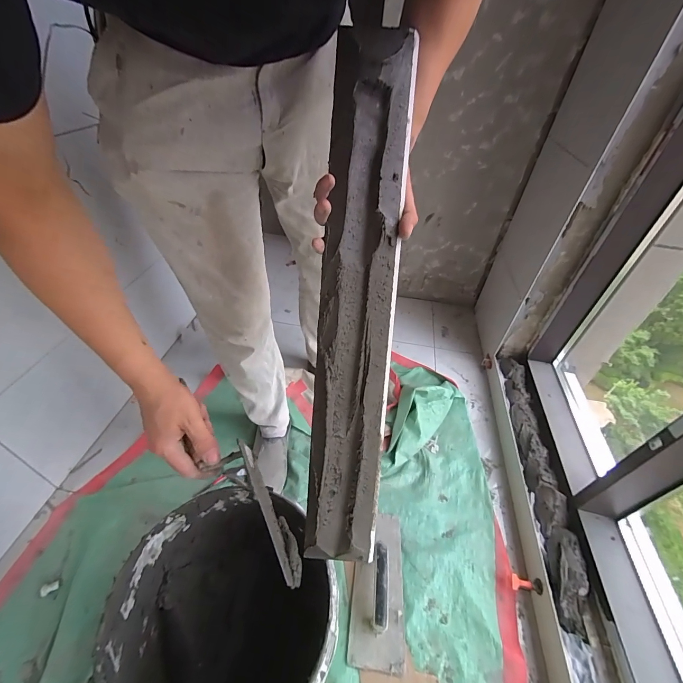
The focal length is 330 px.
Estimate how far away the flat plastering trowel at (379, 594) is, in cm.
74.0
